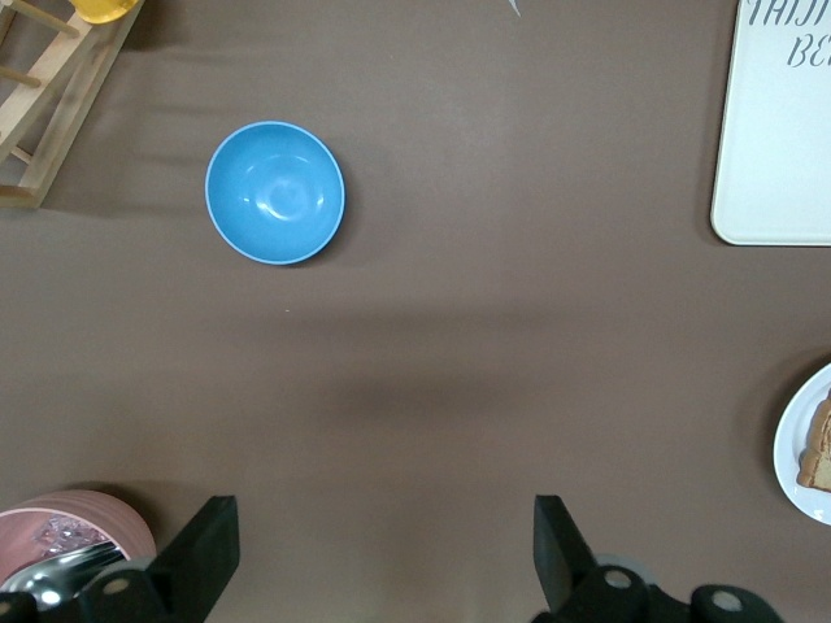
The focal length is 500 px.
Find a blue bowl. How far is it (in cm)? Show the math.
Position in the image: (275, 197)
Edge pixels: (275, 121), (275, 264)
Size in pixels = 264 - 121 = 143 px
Real size: about 13.6 cm
Depth = focal length * real size / size in pixels = 500 * 13.6 / 143 = 47.6 cm
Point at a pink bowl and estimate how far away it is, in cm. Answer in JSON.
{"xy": [96, 509], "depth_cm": 55.1}
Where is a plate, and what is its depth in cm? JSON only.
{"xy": [792, 434], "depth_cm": 56.8}
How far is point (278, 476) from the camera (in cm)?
60.0
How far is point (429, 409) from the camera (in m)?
0.582
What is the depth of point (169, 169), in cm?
52.7
